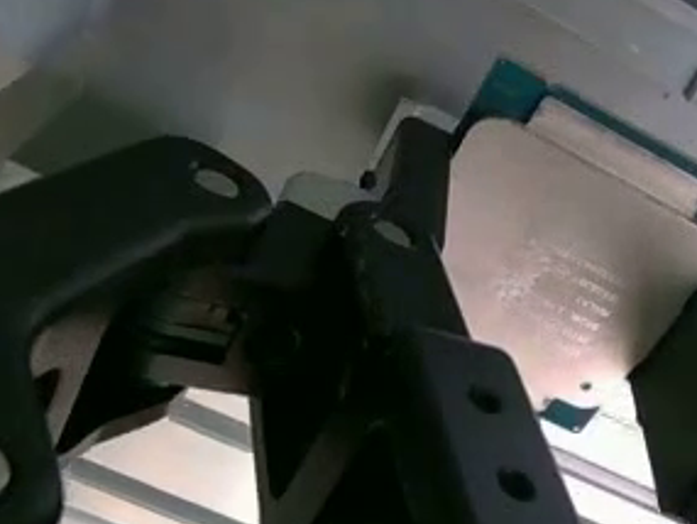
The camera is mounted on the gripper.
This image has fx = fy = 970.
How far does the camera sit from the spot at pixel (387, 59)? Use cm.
approx. 22.3 cm
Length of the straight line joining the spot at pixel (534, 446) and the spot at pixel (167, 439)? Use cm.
approx. 23.6 cm
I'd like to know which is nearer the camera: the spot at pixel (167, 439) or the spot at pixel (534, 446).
the spot at pixel (534, 446)
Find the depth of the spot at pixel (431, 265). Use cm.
approx. 10.8 cm
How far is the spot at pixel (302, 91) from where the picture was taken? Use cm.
approx. 23.1 cm
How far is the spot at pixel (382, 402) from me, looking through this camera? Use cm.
approx. 8.8 cm
